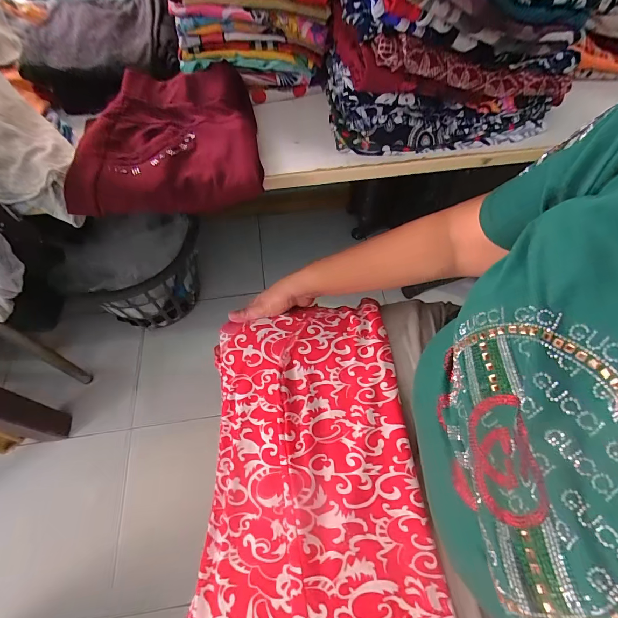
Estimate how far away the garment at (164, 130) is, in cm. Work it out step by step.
Endpoints: (67, 172), (264, 172)
Real size ≈ 25.7 cm
Size in the image = 264 - 67 = 197 px
Focal length ≈ 340 px
Distance from the camera = focal length · real size / size in the image = 340 · 25.7 / 197 = 44.4 cm
